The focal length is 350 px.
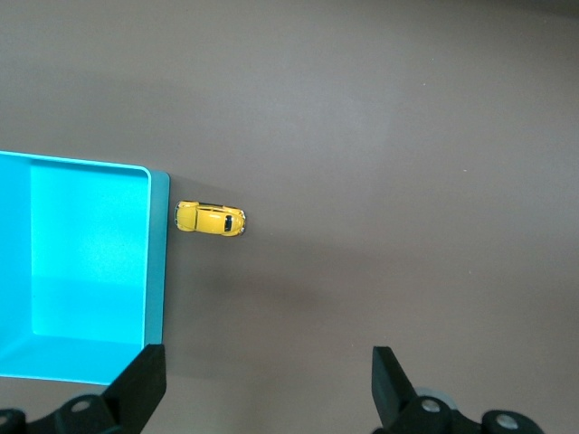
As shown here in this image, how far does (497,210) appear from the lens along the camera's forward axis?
0.572 metres

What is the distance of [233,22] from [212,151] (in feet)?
0.644

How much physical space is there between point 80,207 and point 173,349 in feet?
0.934

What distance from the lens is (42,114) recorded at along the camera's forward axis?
1.786ft

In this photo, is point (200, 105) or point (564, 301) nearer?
point (200, 105)

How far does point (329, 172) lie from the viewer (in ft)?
1.843

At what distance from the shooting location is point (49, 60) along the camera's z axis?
0.532 m

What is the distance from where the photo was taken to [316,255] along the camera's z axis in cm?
58.3

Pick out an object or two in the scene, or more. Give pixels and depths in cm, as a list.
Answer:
- bin (157,263): 53.4 cm
- car (210,219): 53.5 cm

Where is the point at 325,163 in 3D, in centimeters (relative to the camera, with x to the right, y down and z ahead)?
(5.2, -9.2, 55.9)

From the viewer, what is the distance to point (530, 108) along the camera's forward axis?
54.7 cm

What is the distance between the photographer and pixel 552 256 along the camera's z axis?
0.586m

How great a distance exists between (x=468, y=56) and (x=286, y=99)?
0.942ft

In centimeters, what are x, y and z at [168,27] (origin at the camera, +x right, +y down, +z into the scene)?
(-18.7, -29.3, 52.6)

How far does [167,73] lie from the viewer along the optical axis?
53.6cm

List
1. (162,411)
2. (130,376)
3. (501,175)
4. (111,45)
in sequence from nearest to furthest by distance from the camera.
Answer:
(130,376), (111,45), (501,175), (162,411)

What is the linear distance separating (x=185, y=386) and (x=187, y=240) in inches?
10.50

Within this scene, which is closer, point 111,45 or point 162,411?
point 111,45
